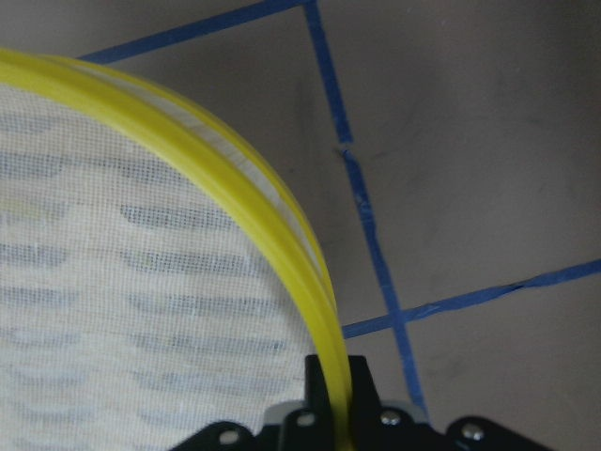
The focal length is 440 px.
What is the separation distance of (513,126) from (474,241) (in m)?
0.083

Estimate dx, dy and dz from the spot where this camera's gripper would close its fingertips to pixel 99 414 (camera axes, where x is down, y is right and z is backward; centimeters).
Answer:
(1.3, -8.9, -0.4)

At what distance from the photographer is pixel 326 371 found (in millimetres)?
121

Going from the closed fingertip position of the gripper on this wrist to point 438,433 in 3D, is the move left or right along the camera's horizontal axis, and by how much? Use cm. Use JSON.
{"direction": "right", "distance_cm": 2.4}

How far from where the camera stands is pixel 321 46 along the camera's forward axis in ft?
0.978

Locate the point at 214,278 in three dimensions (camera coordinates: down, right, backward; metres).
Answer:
(0.017, -0.029, -0.146)

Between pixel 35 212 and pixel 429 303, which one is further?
pixel 429 303

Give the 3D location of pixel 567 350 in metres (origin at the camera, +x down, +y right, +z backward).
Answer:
(0.091, 0.194, -0.318)

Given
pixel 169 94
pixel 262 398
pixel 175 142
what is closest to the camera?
pixel 175 142

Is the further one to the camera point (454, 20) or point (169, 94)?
point (454, 20)

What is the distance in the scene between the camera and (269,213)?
0.111 metres

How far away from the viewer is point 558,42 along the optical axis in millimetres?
291

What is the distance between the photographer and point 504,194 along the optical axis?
0.304 m

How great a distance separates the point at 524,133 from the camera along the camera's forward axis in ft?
0.979

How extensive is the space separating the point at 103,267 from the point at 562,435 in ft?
1.150

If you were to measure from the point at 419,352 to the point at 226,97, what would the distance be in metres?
0.231

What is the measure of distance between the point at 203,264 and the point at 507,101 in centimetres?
25.0

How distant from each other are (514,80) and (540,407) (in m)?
0.239

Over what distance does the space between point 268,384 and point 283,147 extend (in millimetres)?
188

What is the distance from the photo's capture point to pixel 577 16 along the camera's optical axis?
0.289 m

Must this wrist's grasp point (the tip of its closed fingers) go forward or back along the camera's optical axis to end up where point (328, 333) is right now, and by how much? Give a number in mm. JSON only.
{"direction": "back", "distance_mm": 42}

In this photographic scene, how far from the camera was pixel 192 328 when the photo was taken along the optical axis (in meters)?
0.152

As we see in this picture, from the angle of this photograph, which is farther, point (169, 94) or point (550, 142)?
point (550, 142)

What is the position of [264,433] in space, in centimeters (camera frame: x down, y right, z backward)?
(5.5, -1.0, -11.5)

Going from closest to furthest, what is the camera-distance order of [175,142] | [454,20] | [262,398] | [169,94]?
[175,142], [169,94], [262,398], [454,20]

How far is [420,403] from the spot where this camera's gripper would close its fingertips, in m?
0.198

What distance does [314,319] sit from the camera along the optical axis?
11.7 centimetres
